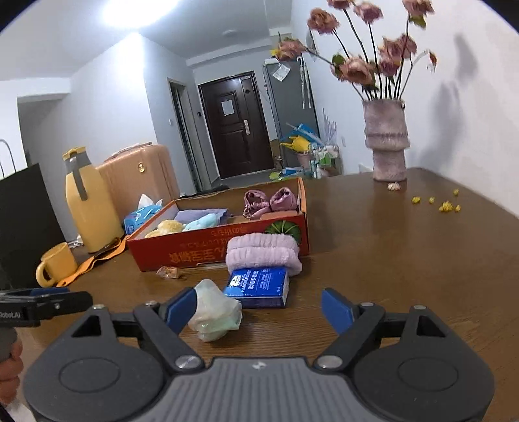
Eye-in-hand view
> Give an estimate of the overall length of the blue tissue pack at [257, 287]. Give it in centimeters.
7.7 cm
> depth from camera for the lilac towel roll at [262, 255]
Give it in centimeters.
31.3 cm
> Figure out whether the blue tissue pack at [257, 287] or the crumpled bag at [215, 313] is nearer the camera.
the crumpled bag
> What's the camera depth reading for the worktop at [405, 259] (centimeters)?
29.6 cm
